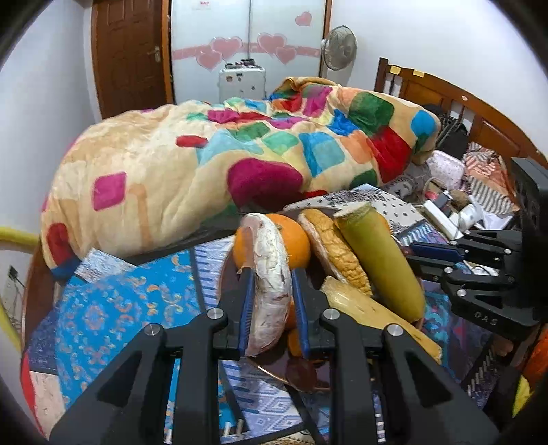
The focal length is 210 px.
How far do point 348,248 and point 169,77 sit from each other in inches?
75.08

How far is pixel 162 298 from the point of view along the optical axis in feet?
0.576

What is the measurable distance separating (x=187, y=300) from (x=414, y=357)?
188mm

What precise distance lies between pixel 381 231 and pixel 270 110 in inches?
33.85

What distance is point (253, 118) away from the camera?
0.745m

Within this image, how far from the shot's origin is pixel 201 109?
28.31 inches

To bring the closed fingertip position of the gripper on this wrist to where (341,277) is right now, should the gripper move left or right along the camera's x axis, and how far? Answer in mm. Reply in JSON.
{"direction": "right", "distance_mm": 49}

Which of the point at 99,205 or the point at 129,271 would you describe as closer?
the point at 129,271

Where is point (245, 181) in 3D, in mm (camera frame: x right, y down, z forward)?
(-51, -68, 358)

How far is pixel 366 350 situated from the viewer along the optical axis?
0.063 metres

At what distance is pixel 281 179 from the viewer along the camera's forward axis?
38.7 cm

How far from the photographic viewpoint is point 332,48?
1.160 metres

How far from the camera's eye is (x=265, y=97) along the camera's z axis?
142.2 centimetres

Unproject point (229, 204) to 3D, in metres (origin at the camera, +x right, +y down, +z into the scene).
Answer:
(-0.081, -0.030, 0.372)

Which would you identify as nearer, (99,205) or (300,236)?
(300,236)

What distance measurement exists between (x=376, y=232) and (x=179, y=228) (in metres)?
0.318

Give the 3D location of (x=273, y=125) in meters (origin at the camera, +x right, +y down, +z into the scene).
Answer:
(-0.002, -0.275, 0.568)

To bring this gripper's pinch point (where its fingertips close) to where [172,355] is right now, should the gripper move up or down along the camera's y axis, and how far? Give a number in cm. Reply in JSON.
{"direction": "down", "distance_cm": 1.7}

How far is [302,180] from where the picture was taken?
43.0 cm

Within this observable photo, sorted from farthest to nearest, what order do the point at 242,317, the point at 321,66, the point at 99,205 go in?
the point at 321,66 → the point at 99,205 → the point at 242,317

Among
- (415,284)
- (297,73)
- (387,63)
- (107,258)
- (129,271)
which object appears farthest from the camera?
(297,73)

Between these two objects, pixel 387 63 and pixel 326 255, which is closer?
pixel 326 255

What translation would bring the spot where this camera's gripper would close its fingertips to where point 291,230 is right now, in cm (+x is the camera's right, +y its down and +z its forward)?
(1.4, -2.7, 4.2)

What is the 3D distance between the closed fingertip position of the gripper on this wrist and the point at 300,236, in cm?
5.1

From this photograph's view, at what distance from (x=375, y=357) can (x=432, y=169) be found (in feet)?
3.171

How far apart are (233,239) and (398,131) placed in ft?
1.819

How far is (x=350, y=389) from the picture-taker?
4.2 centimetres
